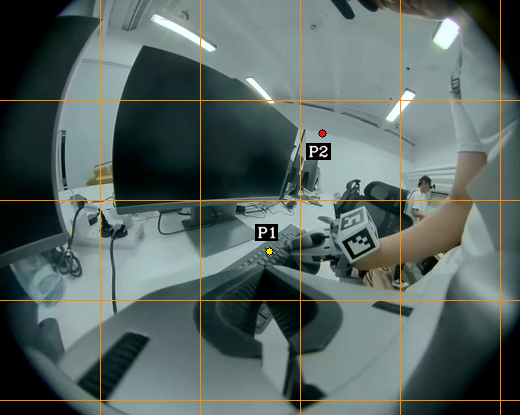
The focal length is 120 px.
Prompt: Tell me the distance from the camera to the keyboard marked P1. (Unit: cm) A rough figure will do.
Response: 33 centimetres or so.

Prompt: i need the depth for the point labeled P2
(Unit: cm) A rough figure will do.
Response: I'd estimate 331 centimetres.

